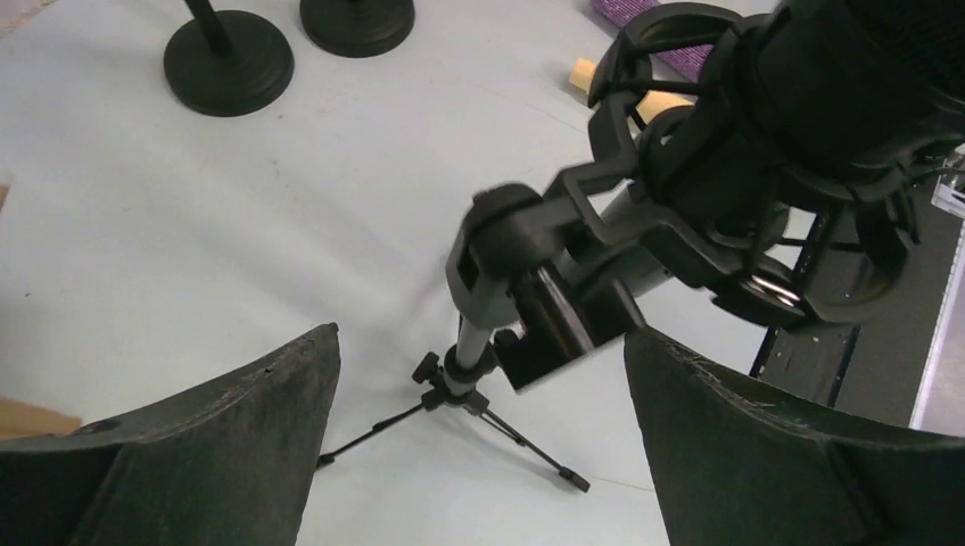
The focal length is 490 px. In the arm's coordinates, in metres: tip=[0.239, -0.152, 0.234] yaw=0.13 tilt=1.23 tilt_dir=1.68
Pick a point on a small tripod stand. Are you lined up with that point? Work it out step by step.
Small tripod stand: at (470, 403)
Spot straight below the gripper: (480, 336)
Error right in the picture: about 0.003 m
Error up in the picture: about -0.002 m
Picture right, in the arm's axes = (cos(yaw), sin(yaw)) = (cos(0.13), sin(0.13)) = (0.992, 0.130)
Picture up, in the arm's axes = (-sin(yaw), cos(yaw)) = (-0.130, 0.992)
Move = error right * picture right + error up * picture up = 0.003 * (0.992, 0.130) + (-0.002) * (-0.130, 0.992) = (0.003, -0.002) m
Target = tip + move = (0.239, -0.152) + (0.003, -0.002) = (0.242, -0.154) m
Distance to move = sqrt(0.003^2 + (-0.002)^2) = 0.004 m
Lined up (within 0.02 m)? 0.004 < 0.02, so yes
